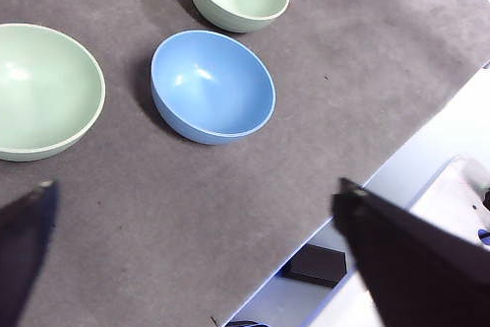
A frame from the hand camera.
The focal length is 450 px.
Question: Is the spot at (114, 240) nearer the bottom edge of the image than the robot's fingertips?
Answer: yes

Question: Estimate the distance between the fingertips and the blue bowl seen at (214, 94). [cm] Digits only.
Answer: 38.7

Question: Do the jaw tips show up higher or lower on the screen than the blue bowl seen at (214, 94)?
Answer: lower

